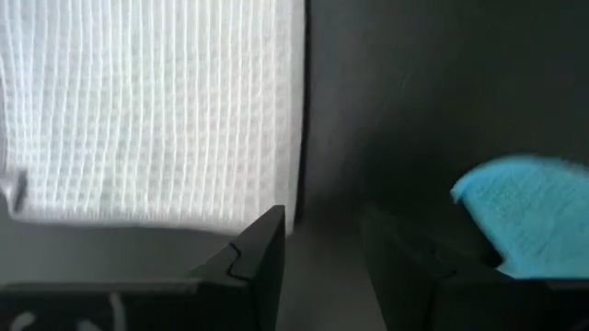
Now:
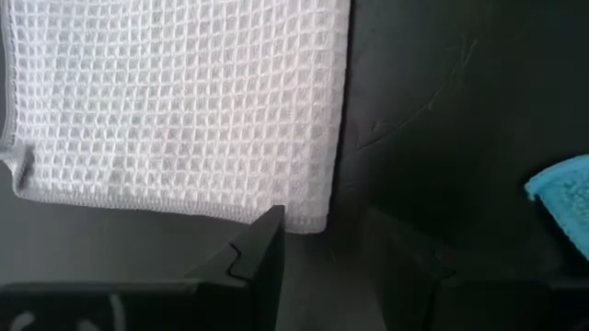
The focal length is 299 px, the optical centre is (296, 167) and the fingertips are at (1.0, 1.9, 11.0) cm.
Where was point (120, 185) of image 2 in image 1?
[110, 203]
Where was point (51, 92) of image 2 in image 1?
[40, 120]
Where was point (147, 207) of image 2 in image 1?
[136, 222]
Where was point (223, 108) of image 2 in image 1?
[199, 132]
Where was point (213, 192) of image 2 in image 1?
[195, 206]
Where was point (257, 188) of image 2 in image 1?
[232, 202]
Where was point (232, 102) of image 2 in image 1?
[207, 126]
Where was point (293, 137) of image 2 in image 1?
[263, 155]
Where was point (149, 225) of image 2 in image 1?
[137, 239]
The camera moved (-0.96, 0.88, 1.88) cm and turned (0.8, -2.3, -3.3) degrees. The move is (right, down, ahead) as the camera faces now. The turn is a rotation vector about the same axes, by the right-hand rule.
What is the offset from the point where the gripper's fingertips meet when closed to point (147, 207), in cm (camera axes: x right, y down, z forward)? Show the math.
Match in image 1: (136, 222)
Lens distortion: small
Without the rotation = (136, 222) rotated by (-0.8, 2.3, 3.3) degrees = (148, 216)
Parallax in y = 216 - 207 = 9 px, too small to triangulate
Depth ≈ 14.7 cm
Right of the camera = (x - centre x) · depth / focal length = (147 - 296) · 14.7 / 299 = -7.3 cm
Down from the camera = (y - centre y) · depth / focal length = (207 - 167) · 14.7 / 299 = 2.0 cm
From the fingertips = (right, down, depth) - fingertips = (-7.3, 2.0, 14.7) - (1.0, 1.9, 11.0) = (-8.3, 0.1, 3.7) cm
Would closing now pinch that exact spot? no
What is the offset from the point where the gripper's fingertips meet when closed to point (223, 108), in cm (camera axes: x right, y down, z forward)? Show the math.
Match in image 1: (199, 132)
Lens distortion: small
Without the rotation = (199, 132) rotated by (-0.8, 2.3, 3.3) degrees = (214, 132)
Parallax in y = 132 - 108 = 24 px
Pixels from centre = 132 - 167 = -35 px
Depth = (focal length · move down - pixels from centre · move ahead) / parallax = (299 · 0.88 - (-35) · 1.88) / 24 = (263.12 - (-65.8)) / 24 = 328.92 / 24 = 13.7 cm
Right of the camera = (x - centre x) · depth / focal length = (223 - 296) · 13.7 / 299 = -3.3 cm
Down from the camera = (y - centre y) · depth / focal length = (108 - 167) · 13.7 / 299 = -2.7 cm
From the fingertips = (right, down, depth) - fingertips = (-3.3, -2.7, 13.7) - (1.0, 1.9, 11.0) = (-4.3, -4.6, 2.7) cm
Would closing now pinch that exact spot? no
